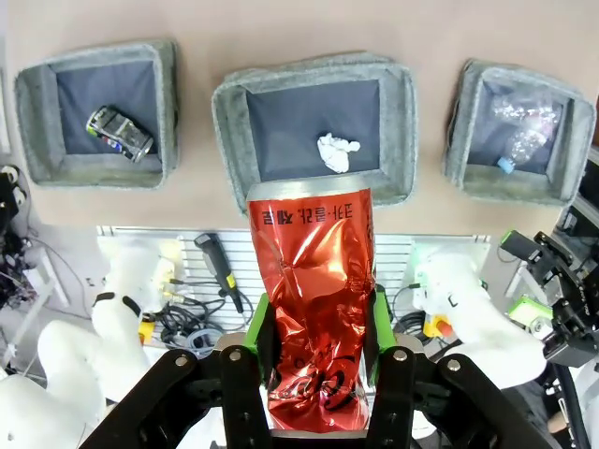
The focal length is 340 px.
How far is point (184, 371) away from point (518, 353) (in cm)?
60.0

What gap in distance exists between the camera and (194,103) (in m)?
0.48

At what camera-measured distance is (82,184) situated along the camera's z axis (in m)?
0.49

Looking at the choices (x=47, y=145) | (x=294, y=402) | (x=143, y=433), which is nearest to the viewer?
(x=143, y=433)

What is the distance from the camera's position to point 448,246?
73.3 cm

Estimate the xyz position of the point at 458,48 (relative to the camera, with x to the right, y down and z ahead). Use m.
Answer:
(0.284, -0.323, 0.490)

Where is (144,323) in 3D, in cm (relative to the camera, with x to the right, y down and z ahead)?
(-39.7, 23.9, 80.8)

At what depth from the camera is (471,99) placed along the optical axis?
0.47 meters

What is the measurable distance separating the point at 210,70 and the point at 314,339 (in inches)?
18.18

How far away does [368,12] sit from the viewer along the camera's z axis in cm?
46.2

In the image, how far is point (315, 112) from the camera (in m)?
0.52

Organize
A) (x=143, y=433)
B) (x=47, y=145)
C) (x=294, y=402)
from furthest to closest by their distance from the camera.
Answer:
1. (x=47, y=145)
2. (x=294, y=402)
3. (x=143, y=433)

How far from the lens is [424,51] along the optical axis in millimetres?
502

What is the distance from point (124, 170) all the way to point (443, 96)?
56.8cm

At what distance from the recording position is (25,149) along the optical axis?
44.3 cm

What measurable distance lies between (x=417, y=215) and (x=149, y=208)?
0.51 m

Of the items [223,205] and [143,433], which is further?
[223,205]

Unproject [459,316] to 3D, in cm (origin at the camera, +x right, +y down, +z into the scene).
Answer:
(33.0, 17.2, 62.2)

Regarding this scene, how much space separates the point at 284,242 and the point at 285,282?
0.053 feet

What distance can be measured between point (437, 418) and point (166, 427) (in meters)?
0.09

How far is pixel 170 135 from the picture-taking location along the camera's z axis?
0.46m

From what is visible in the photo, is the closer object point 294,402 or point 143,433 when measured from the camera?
point 143,433

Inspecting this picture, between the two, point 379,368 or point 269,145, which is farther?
point 269,145
